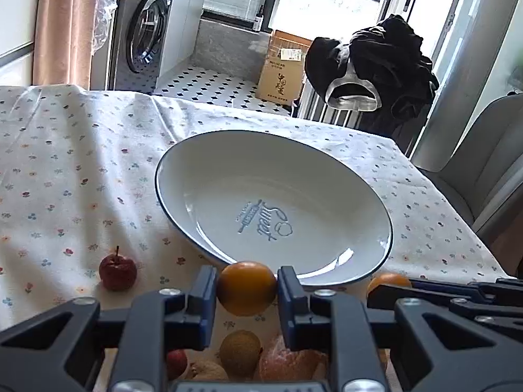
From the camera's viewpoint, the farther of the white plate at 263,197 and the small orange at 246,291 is the white plate.
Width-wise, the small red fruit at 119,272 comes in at 3 cm.
